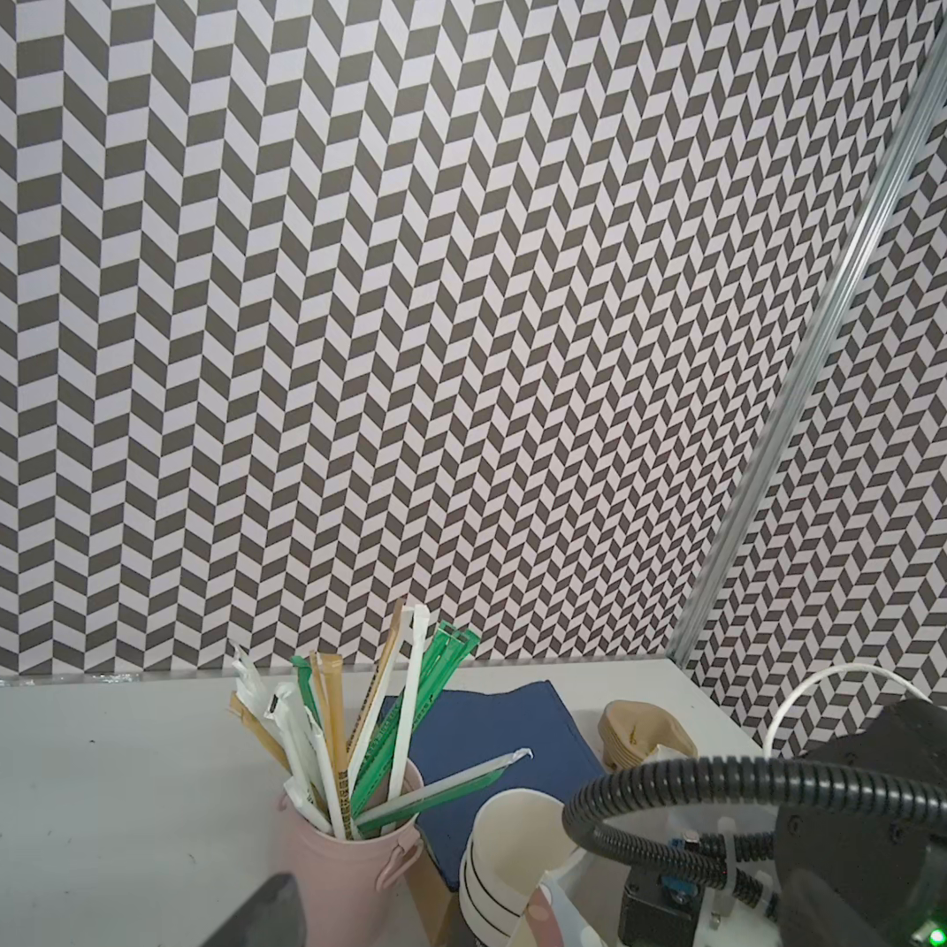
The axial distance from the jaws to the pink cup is 7.9 inches.
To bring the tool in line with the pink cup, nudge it left.
